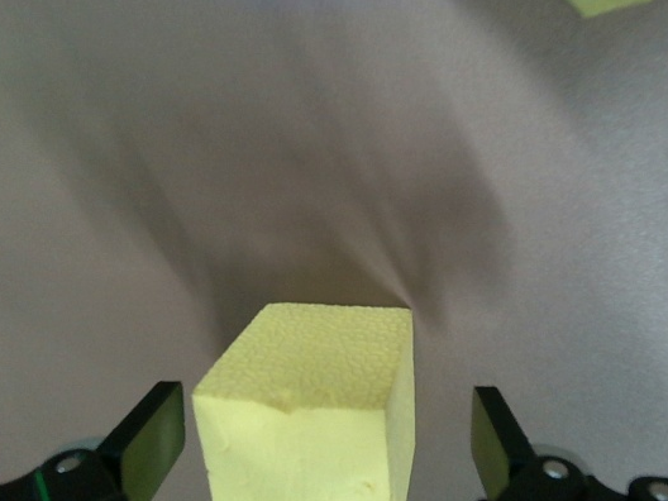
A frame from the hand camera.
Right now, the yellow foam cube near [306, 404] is 3.9 centimetres from the gripper tips.
